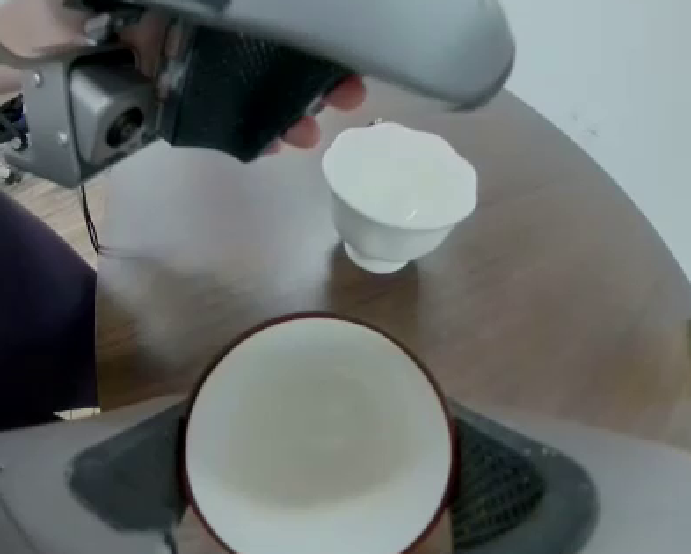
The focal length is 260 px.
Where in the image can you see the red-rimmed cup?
(319, 419)

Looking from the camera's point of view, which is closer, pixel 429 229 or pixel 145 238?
pixel 429 229

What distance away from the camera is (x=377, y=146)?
0.589 ft

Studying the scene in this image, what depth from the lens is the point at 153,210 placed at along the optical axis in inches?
9.67

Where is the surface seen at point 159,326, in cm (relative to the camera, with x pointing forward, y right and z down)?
(19.0, -15.5, 4.3)

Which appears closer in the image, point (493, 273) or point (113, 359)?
point (113, 359)

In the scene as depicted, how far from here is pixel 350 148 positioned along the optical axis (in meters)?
0.176

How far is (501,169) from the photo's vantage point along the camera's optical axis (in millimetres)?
326

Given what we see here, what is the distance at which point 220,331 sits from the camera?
0.638 feet

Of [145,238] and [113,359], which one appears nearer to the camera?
[113,359]

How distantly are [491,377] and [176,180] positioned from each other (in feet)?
1.252

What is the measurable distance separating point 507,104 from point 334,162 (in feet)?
1.722

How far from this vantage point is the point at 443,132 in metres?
0.357

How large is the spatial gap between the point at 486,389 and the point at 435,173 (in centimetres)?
16.8

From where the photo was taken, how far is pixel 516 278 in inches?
9.53

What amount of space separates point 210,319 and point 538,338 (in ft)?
0.942

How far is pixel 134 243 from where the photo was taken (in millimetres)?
223

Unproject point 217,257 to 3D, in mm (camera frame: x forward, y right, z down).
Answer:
(225, -117, -17)
